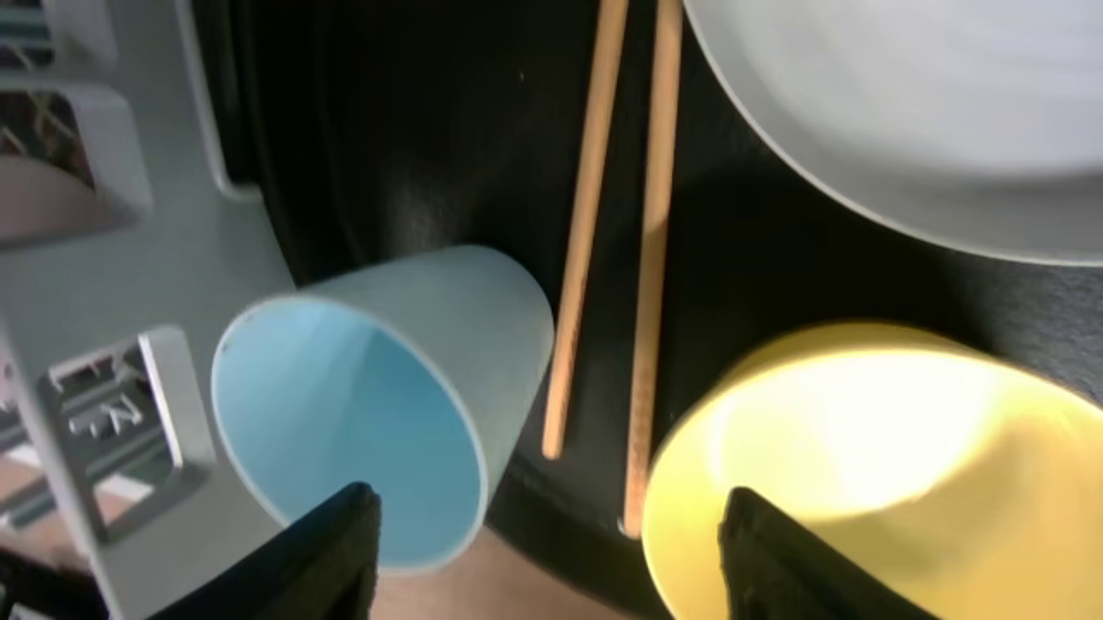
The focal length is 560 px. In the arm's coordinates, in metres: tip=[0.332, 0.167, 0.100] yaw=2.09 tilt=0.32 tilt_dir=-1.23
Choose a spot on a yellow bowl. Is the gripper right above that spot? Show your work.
Yellow bowl: pixel (921, 450)
Going straight down, the gripper lands at: (642, 311)
Offset right in the image ≈ 0.089 m
Offset up in the image ≈ -0.037 m
Image right, in the arm's axes = (cos(yaw), sin(yaw)) = (cos(2.09), sin(2.09)) = (-0.496, 0.868)
Image up, in the arm's axes = (-sin(yaw), cos(yaw)) = (-0.868, -0.496)
Move = offset right × image right + offset up × image up = 0.089 × (-0.496, 0.868) + (-0.037) × (-0.868, -0.496) = (-0.012, 0.096) m
Target = tip + move = (0.332, 0.167) + (-0.012, 0.096) = (0.320, 0.263) m
Length of the move = √((-0.012)² + 0.096²) = 0.097 m
Lined up (within 0.02 m)? 0.097 ≥ 0.02, so no
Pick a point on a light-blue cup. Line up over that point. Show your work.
Light-blue cup: pixel (376, 376)
Going straight down, the gripper lands at: (642, 311)
Offset right in the image ≈ -0.071 m
Offset up in the image ≈ -0.014 m
Image right, in the arm's axes = (cos(yaw), sin(yaw)) = (cos(2.09), sin(2.09)) = (-0.496, 0.868)
Image up, in the arm's axes = (-sin(yaw), cos(yaw)) = (-0.868, -0.496)
Move = offset right × image right + offset up × image up = -0.071 × (-0.496, 0.868) + (-0.014) × (-0.868, -0.496) = (0.047, -0.055) m
Target = tip + move = (0.332, 0.167) + (0.047, -0.055) = (0.379, 0.112) m
Length of the move = √(0.047² + (-0.055)²) = 0.072 m
Lined up to begin with (within 0.02 m)? 0.072 ≥ 0.02, so no
